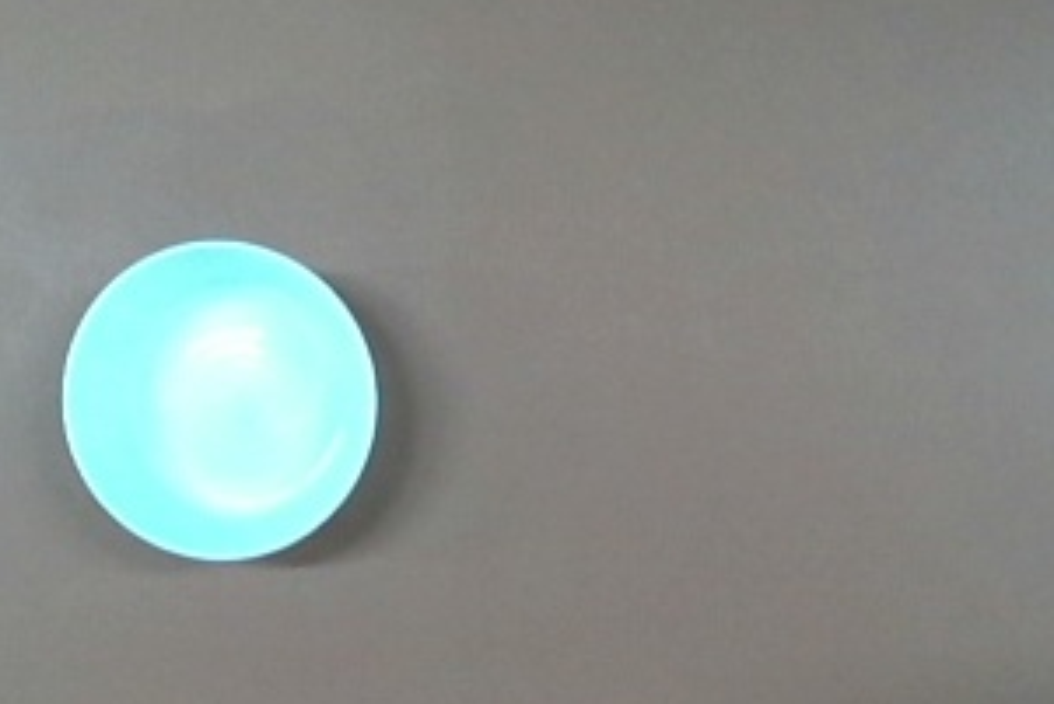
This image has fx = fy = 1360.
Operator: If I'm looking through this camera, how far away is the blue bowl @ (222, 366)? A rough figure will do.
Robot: 54 cm.
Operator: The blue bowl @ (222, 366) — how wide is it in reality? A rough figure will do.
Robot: Best guess: 12 cm.
